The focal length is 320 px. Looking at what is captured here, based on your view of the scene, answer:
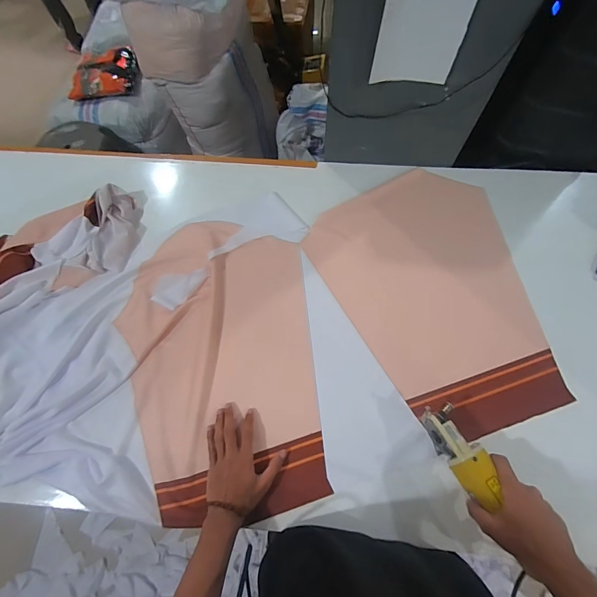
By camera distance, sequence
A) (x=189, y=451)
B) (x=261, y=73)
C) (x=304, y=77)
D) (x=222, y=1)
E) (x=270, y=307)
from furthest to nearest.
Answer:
1. (x=304, y=77)
2. (x=261, y=73)
3. (x=222, y=1)
4. (x=270, y=307)
5. (x=189, y=451)

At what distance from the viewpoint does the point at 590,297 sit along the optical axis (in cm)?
66.6

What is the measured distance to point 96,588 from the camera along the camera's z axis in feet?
3.723

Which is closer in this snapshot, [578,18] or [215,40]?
[578,18]

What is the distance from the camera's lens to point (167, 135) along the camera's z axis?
1490mm

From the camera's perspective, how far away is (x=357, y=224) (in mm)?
733

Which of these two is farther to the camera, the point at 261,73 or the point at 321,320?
the point at 261,73

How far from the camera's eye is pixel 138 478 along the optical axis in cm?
55.3

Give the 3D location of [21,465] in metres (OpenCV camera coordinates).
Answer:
(-0.483, 0.291, 0.562)

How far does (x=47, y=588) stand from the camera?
1129 millimetres

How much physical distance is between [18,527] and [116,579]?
0.452 metres

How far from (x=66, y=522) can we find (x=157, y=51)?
1.716 metres

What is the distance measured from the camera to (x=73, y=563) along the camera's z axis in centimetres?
115.8

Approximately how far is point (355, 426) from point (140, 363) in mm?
428

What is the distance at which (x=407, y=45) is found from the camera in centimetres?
55.9

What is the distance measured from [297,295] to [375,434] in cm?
31.2

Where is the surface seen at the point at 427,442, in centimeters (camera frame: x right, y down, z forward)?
(22.9, 25.6, 57.3)

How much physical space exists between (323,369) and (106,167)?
3.876 ft

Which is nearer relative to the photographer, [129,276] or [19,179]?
[129,276]

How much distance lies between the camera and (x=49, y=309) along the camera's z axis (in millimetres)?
637

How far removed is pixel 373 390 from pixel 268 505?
0.269m

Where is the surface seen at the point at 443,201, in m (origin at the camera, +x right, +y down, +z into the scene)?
(0.331, -0.222, 0.734)

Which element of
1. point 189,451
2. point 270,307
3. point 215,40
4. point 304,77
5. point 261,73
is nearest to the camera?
point 189,451
